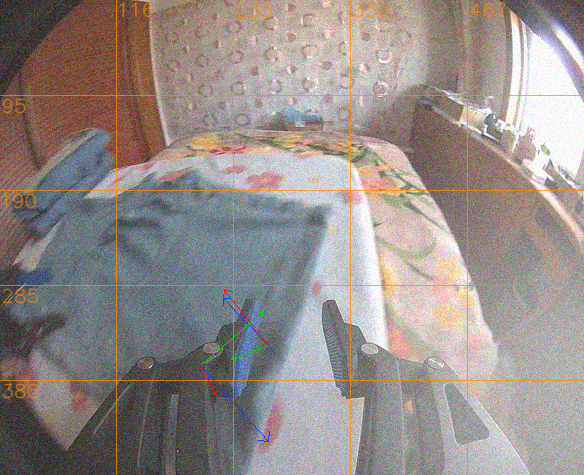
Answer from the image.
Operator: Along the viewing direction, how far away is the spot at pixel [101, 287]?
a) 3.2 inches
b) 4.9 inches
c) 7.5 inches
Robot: c)
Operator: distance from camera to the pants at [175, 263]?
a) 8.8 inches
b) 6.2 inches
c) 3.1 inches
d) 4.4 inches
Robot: a)
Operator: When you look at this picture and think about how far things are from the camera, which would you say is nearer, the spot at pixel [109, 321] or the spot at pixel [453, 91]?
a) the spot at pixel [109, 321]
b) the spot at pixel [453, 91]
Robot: a)
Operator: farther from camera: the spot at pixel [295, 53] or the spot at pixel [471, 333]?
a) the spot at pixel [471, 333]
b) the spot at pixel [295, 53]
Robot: b)
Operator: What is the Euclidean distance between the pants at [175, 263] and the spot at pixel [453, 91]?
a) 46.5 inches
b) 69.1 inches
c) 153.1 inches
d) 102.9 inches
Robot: d)
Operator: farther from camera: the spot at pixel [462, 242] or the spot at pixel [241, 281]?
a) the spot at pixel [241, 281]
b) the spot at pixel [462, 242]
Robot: b)
